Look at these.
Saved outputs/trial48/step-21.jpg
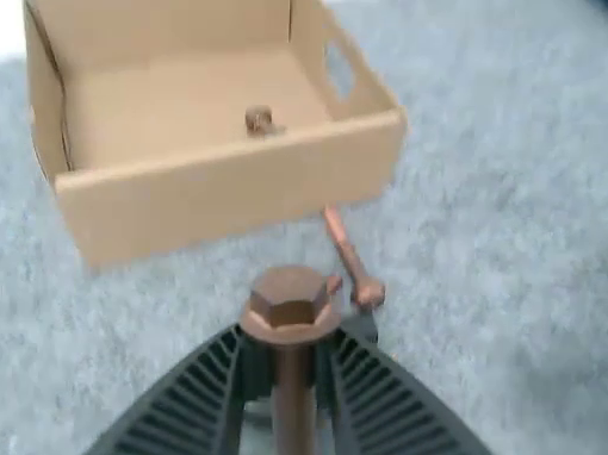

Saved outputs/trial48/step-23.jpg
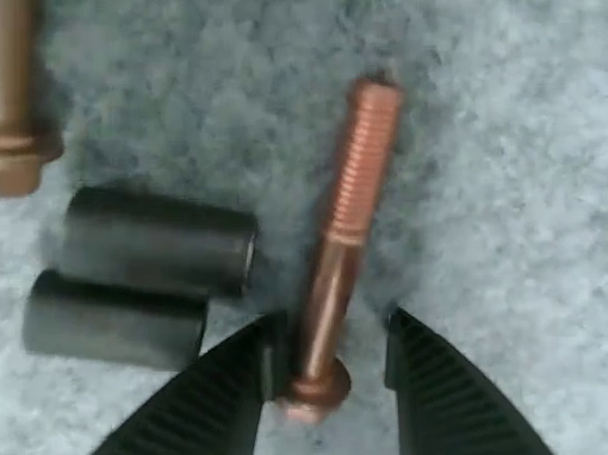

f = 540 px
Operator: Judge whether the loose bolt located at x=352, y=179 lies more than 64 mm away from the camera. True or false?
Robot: true
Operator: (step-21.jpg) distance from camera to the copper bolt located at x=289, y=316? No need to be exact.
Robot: approximately 114 mm
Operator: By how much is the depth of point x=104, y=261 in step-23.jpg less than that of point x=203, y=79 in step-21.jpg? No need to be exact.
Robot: 322 mm
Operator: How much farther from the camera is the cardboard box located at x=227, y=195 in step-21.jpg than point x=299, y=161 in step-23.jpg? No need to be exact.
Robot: 192 mm
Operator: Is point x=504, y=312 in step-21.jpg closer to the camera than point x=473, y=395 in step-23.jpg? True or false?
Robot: false
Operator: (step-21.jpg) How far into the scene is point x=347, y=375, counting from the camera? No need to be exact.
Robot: approximately 105 mm
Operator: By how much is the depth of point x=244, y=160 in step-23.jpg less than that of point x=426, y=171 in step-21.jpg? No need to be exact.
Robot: 271 mm
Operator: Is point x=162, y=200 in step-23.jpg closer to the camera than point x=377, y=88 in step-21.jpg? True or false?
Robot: true
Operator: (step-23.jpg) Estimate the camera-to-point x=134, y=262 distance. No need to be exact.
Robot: approximately 99 mm
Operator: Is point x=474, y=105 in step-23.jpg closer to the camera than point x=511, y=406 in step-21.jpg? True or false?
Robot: true
